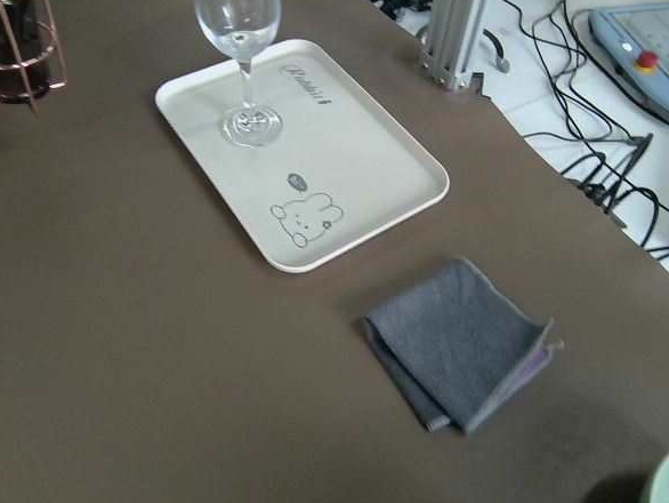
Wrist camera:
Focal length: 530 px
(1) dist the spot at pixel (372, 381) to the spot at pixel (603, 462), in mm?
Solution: Approximately 193 mm.
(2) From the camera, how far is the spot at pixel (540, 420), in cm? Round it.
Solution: Roughly 43 cm from the viewpoint.
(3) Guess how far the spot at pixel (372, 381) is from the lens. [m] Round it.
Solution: 0.44 m, roughly.
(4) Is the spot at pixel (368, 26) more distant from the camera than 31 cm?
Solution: yes
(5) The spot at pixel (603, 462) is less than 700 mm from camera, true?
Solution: yes
